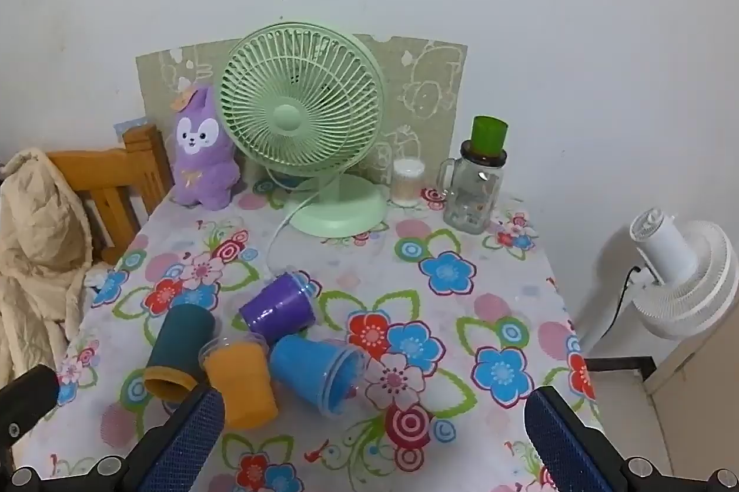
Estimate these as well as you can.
In a mirror-image copy of this photo, is the blue cup at x=323, y=372 to the left or right of the white fan?
Answer:
right
In a depth visualization where nearer surfaces are drawn brighter, which would appear darker, the white fan or the blue cup at x=323, y=372?
Answer:
the white fan
If the white fan were nudged slightly to the left from the camera's view, would the white fan and the purple cup at x=283, y=309 end up closer together or further apart?
Answer:
closer together
If this were one lens of a stereo pair, which would show the smaller disparity between left and right images: the white fan or the blue cup at x=323, y=372?
Answer:
the white fan
